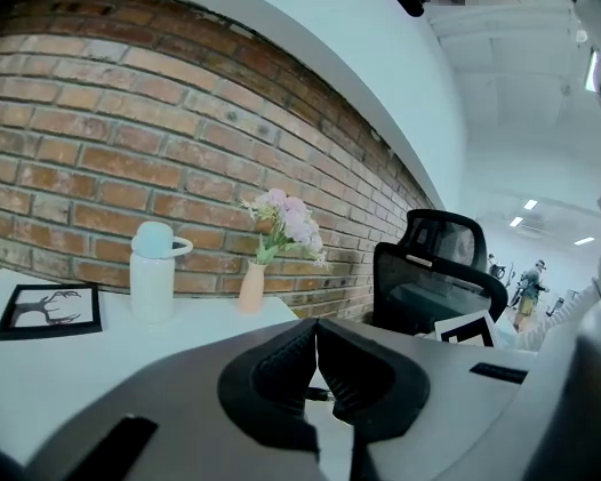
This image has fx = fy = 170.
The camera is separated from point (267, 150) by 16.1 in.
Point (416, 162) is at a depth of 26.4 in.
As far as I can tell, point (401, 91) is 17.4 in from the camera.
From where the picture was taken, point (401, 296) is about 22.8 in away.
Comparing how far point (223, 206) and point (239, 275) are from the camera, the nearer is point (223, 206).
As the crow flies, point (297, 192) to point (223, 206) is 8.3 in.
The range from the camera to point (297, 192) is 19.4 in.
From point (239, 275) to point (416, 162) it is 34.5 in.
